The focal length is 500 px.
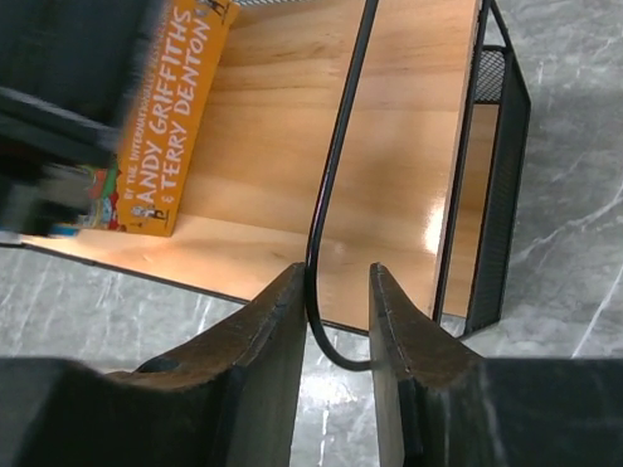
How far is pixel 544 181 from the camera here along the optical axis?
1.084 feet

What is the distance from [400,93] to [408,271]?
7.7 centimetres

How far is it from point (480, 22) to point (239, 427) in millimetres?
193

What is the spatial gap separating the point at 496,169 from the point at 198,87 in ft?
0.545

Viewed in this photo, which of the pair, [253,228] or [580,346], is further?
[580,346]

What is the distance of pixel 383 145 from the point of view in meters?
0.213

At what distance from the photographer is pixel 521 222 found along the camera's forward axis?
13.22 inches

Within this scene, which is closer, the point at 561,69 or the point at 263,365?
the point at 263,365

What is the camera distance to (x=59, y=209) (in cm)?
10.8

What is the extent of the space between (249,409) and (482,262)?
0.727ft

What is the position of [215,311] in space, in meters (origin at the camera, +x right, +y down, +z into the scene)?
(-0.088, 0.072, 0.470)

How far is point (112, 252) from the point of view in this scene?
29.5cm

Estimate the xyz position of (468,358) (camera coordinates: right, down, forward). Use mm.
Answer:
(25, 20, 77)

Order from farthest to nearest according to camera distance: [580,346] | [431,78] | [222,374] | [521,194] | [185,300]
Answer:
[185,300], [521,194], [580,346], [431,78], [222,374]

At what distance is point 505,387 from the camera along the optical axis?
0.104 ft

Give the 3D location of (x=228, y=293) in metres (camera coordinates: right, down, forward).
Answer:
(-0.041, 0.030, 0.250)

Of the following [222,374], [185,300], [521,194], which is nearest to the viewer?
[222,374]

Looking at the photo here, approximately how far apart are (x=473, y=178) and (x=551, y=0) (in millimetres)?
142

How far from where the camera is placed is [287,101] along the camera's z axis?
0.240 meters

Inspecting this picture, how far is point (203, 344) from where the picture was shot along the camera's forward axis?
0.088 m

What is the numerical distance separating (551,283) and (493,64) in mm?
152

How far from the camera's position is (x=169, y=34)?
239mm

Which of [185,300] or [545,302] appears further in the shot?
[185,300]
